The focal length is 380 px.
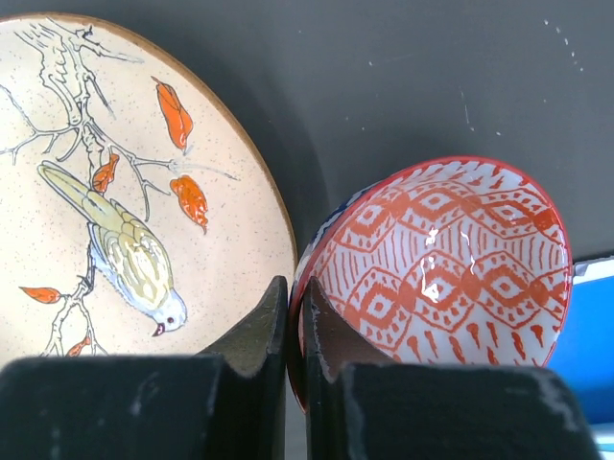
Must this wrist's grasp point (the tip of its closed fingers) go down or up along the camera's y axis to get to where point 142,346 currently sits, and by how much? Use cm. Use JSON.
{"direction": "down", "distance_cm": 4.1}

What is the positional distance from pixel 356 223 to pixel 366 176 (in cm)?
3.6

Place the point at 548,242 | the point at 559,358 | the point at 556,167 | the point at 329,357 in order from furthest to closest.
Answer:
the point at 559,358
the point at 556,167
the point at 548,242
the point at 329,357

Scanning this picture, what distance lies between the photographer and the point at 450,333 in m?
0.168

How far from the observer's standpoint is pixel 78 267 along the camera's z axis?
0.637 ft

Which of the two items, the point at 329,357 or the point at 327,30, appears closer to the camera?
the point at 329,357

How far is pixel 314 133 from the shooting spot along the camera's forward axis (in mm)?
179

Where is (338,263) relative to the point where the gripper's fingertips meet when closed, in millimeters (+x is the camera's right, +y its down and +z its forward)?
(17, -8, 8)

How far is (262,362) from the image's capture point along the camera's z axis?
0.225 feet

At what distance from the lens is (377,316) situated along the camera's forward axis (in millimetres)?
166

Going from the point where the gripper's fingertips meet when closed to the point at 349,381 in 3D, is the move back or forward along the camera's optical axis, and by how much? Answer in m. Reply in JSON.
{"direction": "back", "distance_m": 0.116}

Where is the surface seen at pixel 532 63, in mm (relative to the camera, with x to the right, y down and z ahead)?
(100, -75, 165)

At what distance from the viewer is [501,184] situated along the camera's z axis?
0.148 m

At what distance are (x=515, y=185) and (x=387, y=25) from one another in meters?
0.089

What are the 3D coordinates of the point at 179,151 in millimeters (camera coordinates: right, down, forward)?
(-58, -37, 172)

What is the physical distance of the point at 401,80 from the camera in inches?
6.70

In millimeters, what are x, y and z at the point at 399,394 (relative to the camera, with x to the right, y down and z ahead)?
(8, 14, 32)

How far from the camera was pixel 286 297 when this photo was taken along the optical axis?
0.391 ft

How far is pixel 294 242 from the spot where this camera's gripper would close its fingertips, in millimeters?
25

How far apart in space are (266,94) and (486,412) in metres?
0.168

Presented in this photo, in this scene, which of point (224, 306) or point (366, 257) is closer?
point (366, 257)

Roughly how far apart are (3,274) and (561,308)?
270 mm

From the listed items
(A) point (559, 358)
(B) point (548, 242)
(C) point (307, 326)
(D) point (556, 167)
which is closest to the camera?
(C) point (307, 326)

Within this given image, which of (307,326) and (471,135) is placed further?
(471,135)

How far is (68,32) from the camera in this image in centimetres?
15.3

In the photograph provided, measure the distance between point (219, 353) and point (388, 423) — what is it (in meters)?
0.052

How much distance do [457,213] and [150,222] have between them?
144mm
